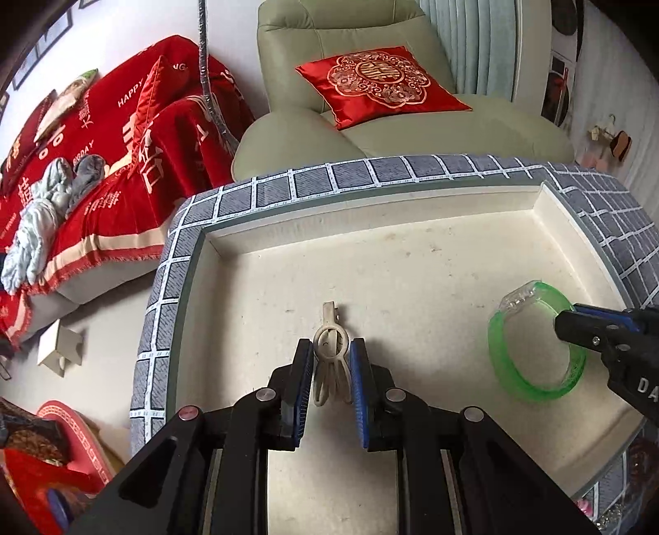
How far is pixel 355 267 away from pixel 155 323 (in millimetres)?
153

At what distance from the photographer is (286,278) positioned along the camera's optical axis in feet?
0.547

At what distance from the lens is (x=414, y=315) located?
14.0cm

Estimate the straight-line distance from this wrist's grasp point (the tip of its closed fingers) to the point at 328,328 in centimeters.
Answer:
1.1

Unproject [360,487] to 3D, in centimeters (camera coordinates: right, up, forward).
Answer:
(1.3, -9.7, 9.1)

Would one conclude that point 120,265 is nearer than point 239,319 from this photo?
No

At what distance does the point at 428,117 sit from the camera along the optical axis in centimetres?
52.1

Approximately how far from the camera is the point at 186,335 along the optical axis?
0.408 feet

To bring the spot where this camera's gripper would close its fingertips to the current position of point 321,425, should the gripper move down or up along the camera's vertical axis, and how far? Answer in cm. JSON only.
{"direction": "down", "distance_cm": 3.6}

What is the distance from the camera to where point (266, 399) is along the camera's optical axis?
0.074m

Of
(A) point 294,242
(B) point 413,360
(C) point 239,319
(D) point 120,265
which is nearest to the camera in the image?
(B) point 413,360

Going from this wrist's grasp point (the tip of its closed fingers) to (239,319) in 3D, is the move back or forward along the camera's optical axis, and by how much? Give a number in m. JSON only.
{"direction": "forward", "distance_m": 0.023}

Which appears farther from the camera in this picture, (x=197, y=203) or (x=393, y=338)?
(x=197, y=203)

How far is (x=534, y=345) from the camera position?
11.5 centimetres

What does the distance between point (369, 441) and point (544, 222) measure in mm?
232

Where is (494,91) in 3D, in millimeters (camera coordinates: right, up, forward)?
(665, 783, 665)

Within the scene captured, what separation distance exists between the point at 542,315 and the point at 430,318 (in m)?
0.083

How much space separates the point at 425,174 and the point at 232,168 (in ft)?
1.224

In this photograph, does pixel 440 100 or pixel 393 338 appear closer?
pixel 393 338

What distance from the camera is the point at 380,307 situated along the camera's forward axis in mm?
146

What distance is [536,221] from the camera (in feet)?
0.566

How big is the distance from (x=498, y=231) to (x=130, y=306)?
1.275 m

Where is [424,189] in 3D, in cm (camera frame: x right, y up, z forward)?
(6.4, 6.5, 16.3)

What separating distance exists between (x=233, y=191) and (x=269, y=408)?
23.1 cm

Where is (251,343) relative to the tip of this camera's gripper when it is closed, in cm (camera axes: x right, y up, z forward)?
(-4.8, -0.2, 1.2)

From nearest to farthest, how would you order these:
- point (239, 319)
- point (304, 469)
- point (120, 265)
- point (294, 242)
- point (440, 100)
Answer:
point (304, 469)
point (239, 319)
point (294, 242)
point (440, 100)
point (120, 265)

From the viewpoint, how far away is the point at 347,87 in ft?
1.819
